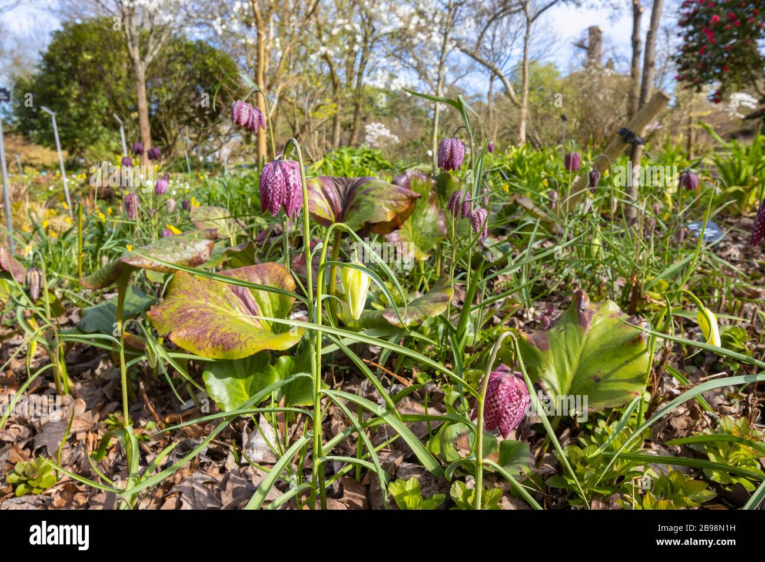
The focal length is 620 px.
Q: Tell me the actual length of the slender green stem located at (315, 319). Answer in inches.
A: 11.4 inches
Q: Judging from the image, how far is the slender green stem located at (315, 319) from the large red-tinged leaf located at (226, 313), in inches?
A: 7.0 inches
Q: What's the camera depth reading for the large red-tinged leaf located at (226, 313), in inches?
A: 24.0 inches
